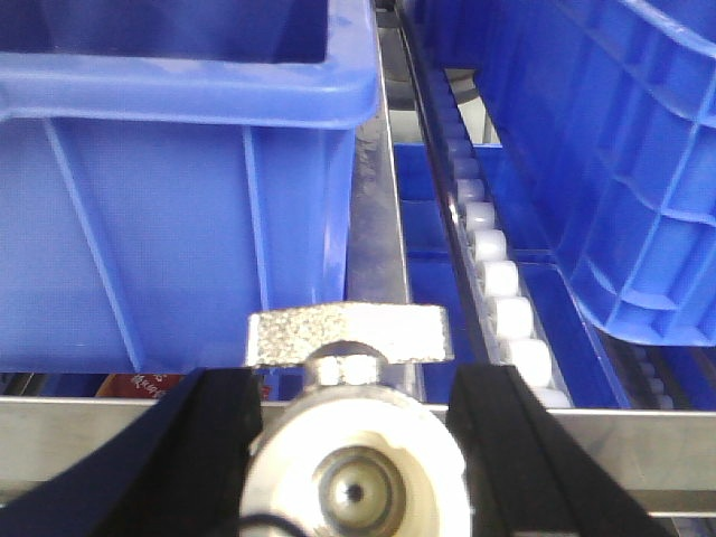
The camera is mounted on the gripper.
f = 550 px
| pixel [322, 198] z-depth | 0.219 m. |
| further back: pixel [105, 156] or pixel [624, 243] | Pixel [624, 243]. |
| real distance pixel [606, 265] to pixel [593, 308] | 0.031 m. |
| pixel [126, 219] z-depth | 0.225 m. |
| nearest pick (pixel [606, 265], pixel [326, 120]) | Pixel [326, 120]. |
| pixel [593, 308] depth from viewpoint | 0.337 m. |
